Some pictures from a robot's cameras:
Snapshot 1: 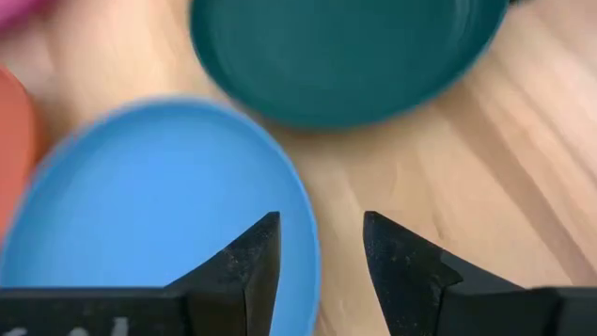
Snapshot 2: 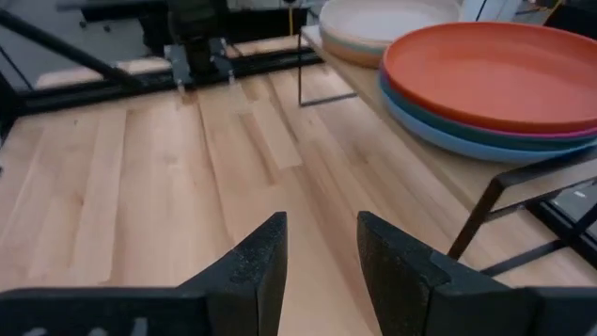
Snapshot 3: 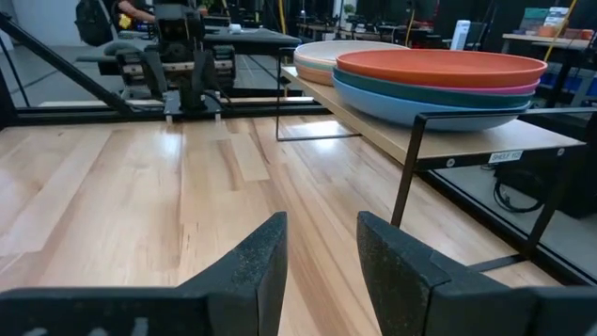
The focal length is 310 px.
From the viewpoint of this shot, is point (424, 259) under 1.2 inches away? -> Nope.
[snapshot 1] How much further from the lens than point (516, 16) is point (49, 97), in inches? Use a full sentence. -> The front-to-back separation from point (516, 16) back to point (49, 97) is 2.3 inches.
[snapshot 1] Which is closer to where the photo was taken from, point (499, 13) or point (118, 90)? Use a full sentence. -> Checking point (499, 13) against point (118, 90), the one with less depth is point (499, 13).
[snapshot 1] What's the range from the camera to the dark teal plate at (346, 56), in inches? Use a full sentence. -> The dark teal plate at (346, 56) has a depth from the camera of 8.1 inches.
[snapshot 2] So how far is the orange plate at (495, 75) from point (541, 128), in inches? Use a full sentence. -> Taking depth into account, the orange plate at (495, 75) and point (541, 128) are 4.4 inches apart.
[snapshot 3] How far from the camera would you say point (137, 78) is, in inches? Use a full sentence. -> The estimated depth of point (137, 78) from the camera is 19.6 inches.
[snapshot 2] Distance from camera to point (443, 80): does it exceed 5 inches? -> Yep.
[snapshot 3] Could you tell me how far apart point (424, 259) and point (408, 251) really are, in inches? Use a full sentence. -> Point (408, 251) lies at a distance from point (424, 259) of about 0.2 inches.
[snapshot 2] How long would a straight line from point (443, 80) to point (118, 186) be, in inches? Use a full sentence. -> The segment joining point (443, 80) and point (118, 186) has a length of 17.7 inches.
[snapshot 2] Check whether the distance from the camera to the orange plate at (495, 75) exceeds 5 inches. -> Yep.
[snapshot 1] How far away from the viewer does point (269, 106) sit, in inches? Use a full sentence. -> The range from the camera to point (269, 106) is 7.9 inches.
